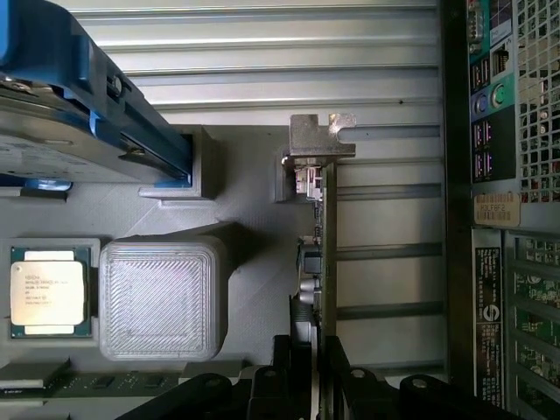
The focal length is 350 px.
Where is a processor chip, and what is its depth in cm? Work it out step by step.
Position in the image: (47, 289)
Opposite edges: (47, 261), (47, 326)
Apparent span = 326 − 261 = 65 px
Actual span ≈ 3.8 cm
Depth = focal length × actual span / apparent span = 350 × 3.8 / 65 = 20.5 cm
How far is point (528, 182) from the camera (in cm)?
16.3
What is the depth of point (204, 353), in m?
0.08
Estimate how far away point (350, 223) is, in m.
0.23
